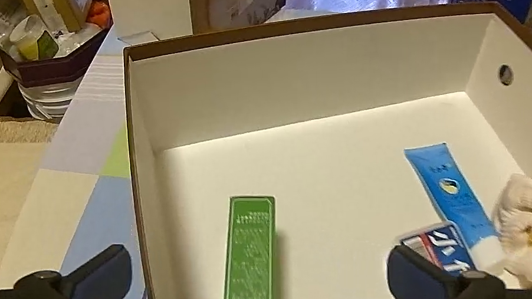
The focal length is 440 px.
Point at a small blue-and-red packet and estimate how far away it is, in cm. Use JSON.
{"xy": [434, 245], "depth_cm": 29.4}
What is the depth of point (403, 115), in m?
0.423
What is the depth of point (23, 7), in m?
0.865
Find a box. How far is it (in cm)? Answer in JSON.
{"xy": [331, 53], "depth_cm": 35.9}
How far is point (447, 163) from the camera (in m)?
0.378
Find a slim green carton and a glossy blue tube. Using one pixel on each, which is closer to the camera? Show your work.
Slim green carton: pixel (250, 278), depth ≈ 25.4 cm
Glossy blue tube: pixel (449, 192), depth ≈ 35.4 cm
Depths: 25.4 < 35.4
Answer: slim green carton
